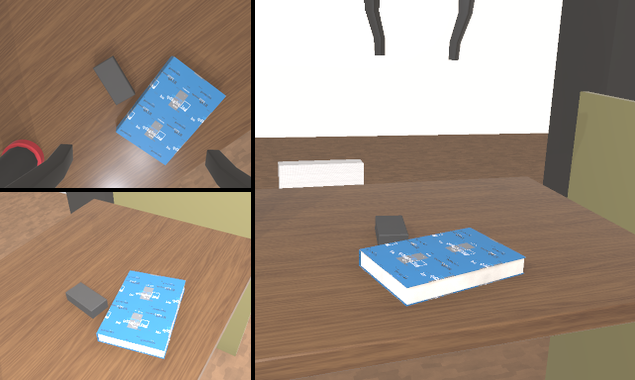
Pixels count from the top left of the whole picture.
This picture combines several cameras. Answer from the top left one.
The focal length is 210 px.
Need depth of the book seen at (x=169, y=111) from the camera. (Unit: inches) about 16.9 inches
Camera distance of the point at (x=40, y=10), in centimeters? about 40.8 centimeters
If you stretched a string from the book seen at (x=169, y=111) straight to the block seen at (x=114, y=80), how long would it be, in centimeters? about 12.8 centimeters
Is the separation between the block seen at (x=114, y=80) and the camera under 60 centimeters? yes
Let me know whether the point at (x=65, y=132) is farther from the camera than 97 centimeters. no
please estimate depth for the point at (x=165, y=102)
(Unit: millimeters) about 424 millimeters
